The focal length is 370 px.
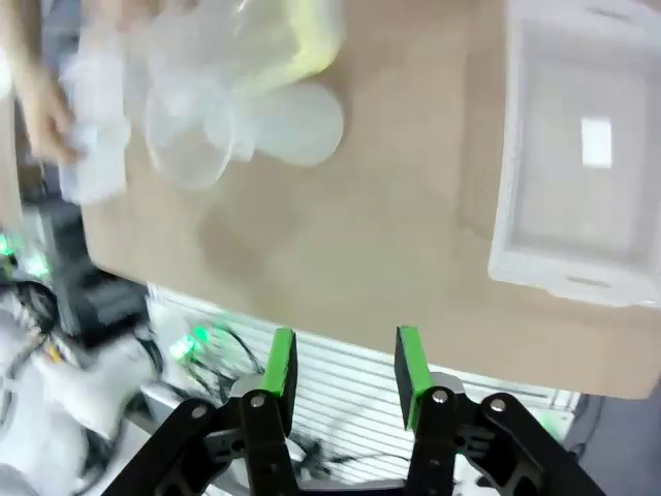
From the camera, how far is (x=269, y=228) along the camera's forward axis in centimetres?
54.1

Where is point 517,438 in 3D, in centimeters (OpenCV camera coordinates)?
(4.8, 4.7, 8.0)

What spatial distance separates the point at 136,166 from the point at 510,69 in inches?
25.82

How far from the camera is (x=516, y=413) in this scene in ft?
0.29

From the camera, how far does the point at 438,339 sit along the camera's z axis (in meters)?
0.46

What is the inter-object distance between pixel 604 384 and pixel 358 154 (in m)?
0.43

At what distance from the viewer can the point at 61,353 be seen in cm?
146.3

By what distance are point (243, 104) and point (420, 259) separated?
0.887 ft

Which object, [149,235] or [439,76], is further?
[149,235]

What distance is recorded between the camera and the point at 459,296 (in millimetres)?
435

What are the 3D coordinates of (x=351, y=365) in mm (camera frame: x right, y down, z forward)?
(39, 215, 710)

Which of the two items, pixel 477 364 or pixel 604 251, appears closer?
pixel 604 251

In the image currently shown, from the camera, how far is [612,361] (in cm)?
35.5

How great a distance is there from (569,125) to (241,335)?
0.75 m

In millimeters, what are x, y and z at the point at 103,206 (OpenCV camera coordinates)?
(-526, -113, 751)

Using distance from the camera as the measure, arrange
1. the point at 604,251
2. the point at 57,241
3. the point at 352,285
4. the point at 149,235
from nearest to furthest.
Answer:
the point at 604,251 < the point at 352,285 < the point at 149,235 < the point at 57,241

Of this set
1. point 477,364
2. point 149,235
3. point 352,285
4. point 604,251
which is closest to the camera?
point 604,251

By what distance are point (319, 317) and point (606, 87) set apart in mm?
480

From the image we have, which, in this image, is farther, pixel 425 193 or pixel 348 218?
pixel 348 218

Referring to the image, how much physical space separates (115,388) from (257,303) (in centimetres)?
40.0

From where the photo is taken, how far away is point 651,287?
1.021 ft

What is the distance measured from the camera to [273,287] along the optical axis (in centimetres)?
56.7

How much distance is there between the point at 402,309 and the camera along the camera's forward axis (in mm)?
475
